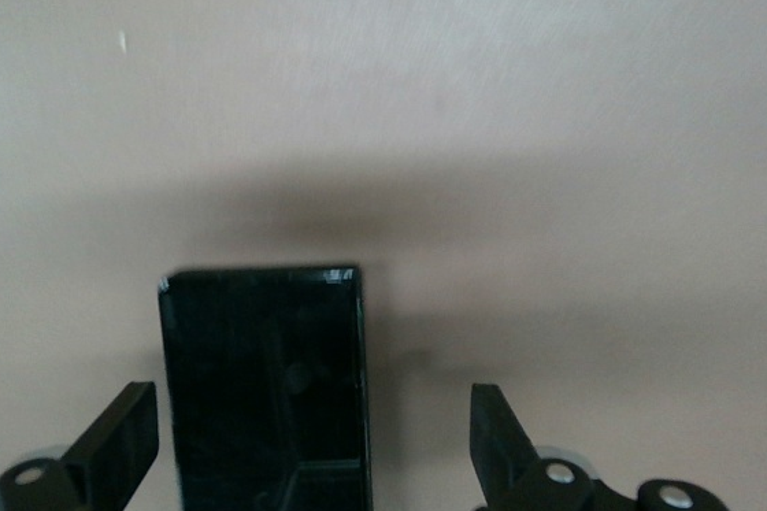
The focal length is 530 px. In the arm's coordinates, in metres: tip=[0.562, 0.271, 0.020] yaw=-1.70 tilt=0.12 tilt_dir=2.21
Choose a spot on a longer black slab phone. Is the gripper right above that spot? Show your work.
Longer black slab phone: at (265, 387)
Spot straight below the gripper: (320, 375)
Gap right in the image: about -0.019 m
Gap up in the image: about -0.004 m
Image right, in the arm's axes = (cos(yaw), sin(yaw)) = (cos(-1.70), sin(-1.70)) = (-0.129, -0.992)
Image up, in the arm's axes = (-sin(yaw), cos(yaw)) = (0.992, -0.129)
Move = gap right * image right + gap up * image up = -0.019 * (-0.129, -0.992) + (-0.004) * (0.992, -0.129) = (-0.002, 0.019) m
Target = tip + move = (0.562, 0.271) + (-0.002, 0.019) = (0.560, 0.290) m
Length of the move = sqrt((-0.002)^2 + 0.019^2) = 0.019 m
Lined up (within 0.02 m)? 0.019 < 0.02, so yes
